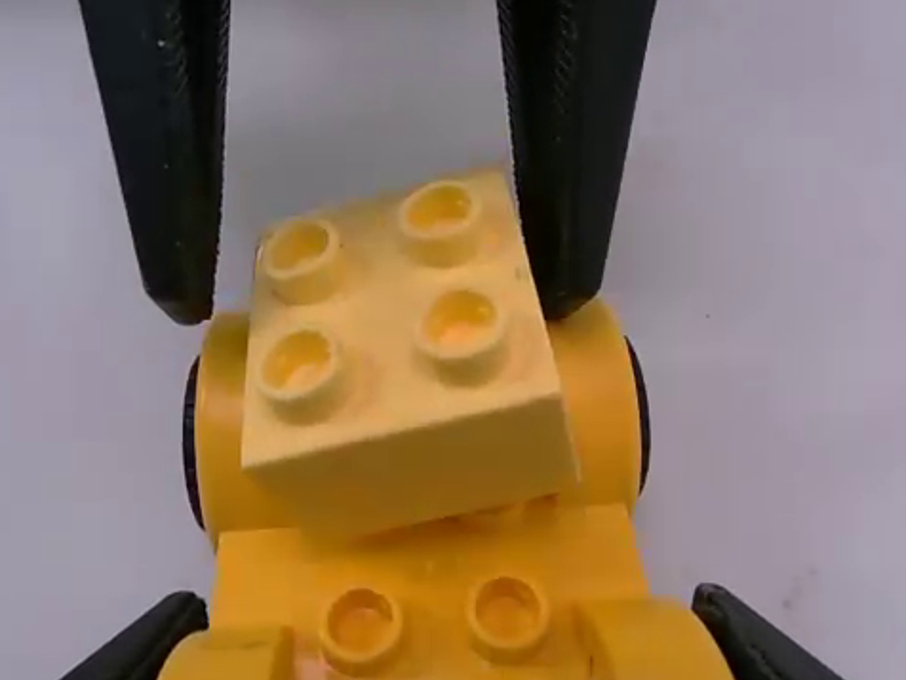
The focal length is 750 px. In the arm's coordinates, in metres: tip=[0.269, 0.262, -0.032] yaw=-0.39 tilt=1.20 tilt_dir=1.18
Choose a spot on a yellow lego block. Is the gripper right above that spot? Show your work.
Yellow lego block: pixel (406, 406)
Going straight down, the gripper lands at: (445, 633)
Offset right in the image: about -0.004 m
Offset up in the image: about 0.008 m
Image right, in the arm's axes = (cos(yaw), sin(yaw)) = (cos(-0.39), sin(-0.39)) = (0.925, -0.380)
Image up, in the arm's axes = (-sin(yaw), cos(yaw)) = (0.380, 0.925)
Move = offset right * image right + offset up * image up = -0.004 * (0.925, -0.380) + 0.008 * (0.380, 0.925) = (-0.001, 0.009) m
Target = tip + move = (0.269, 0.262) + (-0.001, 0.009) = (0.268, 0.271) m
Distance to move = sqrt((-0.001)^2 + 0.009^2) = 0.009 m
Lined up (within 0.02 m)? 0.009 < 0.02, so yes
